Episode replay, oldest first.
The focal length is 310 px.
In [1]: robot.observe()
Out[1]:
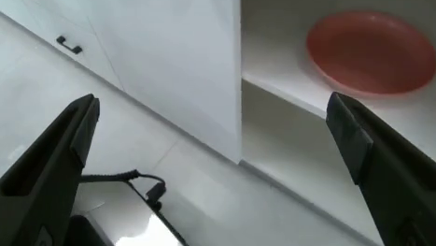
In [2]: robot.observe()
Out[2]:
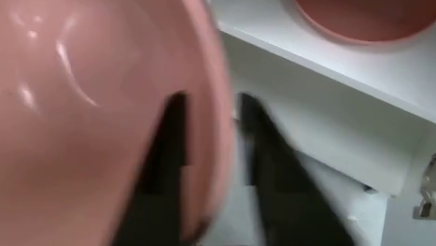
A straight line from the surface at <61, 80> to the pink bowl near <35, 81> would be 14 mm long.
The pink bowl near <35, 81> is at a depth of 163 mm.
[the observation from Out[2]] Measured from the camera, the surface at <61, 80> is 166 mm away.
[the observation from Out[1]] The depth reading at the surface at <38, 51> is 1104 mm.
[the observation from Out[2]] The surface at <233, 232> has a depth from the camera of 657 mm.
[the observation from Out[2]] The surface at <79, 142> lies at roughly 170 mm from the camera.
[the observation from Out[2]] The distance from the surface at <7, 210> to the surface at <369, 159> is 556 mm.
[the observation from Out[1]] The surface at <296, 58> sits 455 mm from the camera.
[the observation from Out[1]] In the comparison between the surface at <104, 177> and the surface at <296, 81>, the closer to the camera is the surface at <296, 81>.
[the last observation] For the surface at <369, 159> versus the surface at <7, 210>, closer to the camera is the surface at <7, 210>.
